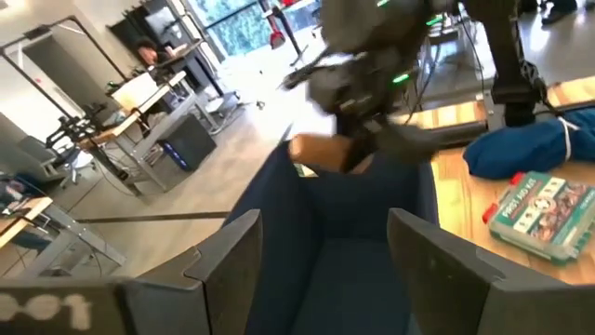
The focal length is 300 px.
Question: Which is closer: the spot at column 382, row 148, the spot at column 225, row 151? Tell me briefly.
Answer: The spot at column 382, row 148, it seems.

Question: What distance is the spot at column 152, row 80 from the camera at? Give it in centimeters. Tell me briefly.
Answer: About 361 centimeters.

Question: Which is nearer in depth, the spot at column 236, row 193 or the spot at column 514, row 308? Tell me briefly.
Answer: Closer: the spot at column 514, row 308

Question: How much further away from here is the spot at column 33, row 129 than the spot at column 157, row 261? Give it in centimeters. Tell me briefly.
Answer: It's 90 centimeters deeper.

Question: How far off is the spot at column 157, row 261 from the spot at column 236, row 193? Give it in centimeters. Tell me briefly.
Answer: Straight line: 87 centimeters.

